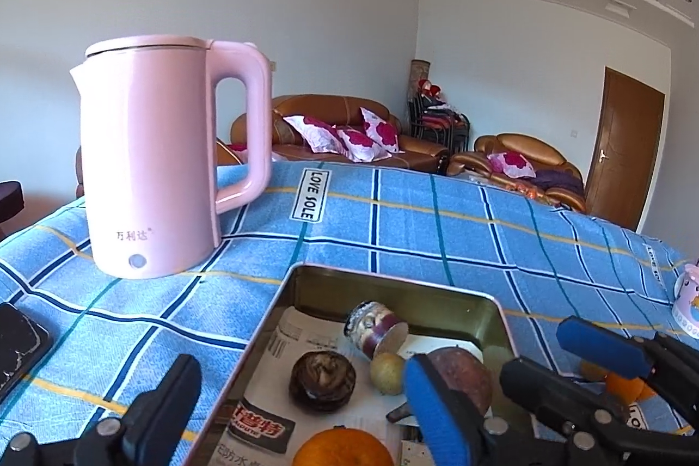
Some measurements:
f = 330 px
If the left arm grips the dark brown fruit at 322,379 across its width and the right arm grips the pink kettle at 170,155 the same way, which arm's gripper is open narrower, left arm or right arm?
left arm
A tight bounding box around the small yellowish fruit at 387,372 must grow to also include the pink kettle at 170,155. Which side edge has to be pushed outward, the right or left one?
left
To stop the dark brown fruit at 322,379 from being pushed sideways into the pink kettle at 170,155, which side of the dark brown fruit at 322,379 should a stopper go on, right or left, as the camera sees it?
left
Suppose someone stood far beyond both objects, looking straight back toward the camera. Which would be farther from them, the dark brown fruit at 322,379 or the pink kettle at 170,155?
the dark brown fruit
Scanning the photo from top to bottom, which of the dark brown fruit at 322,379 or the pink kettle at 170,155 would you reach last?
the dark brown fruit
